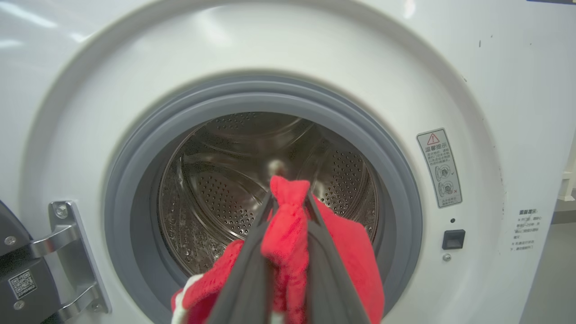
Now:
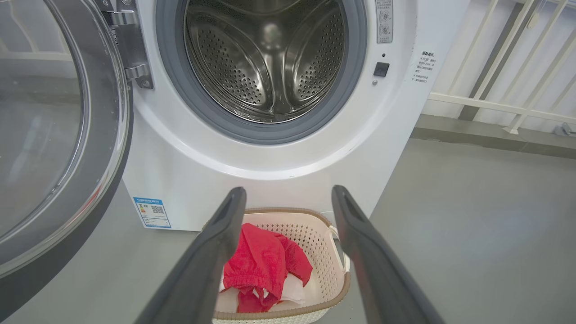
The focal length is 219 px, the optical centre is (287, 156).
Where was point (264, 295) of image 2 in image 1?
out of view
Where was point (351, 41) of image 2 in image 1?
[397, 212]
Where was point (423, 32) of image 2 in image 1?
[514, 184]
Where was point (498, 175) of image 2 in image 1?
out of view
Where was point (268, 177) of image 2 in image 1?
out of view
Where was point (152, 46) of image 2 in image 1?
[101, 257]
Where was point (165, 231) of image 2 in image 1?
out of view
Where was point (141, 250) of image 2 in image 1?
out of view
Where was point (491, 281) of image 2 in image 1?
out of view
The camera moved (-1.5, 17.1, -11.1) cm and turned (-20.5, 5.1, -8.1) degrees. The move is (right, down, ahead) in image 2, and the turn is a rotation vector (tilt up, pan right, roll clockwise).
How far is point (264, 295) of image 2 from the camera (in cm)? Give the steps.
Match in image 1: out of view, so can't triangulate
Depth: about 38.9 cm
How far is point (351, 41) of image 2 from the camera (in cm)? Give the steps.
Match in image 1: (397, 212)
Lens distortion: small
With the camera's turn undone = (397, 212) rotated by (20.5, -5.1, 8.1) degrees = (367, 145)
Parallax in y = 145 - 41 = 104 px
Pixels from centre = 145 - 156 = -11 px
Depth = (focal length * move down - pixels from centre * move ahead) / parallax = (219 * 17.1 - (-11) * (-11.1)) / 104 = (3744.9 - 122.1) / 104 = 3622.8 / 104 = 34.8 cm
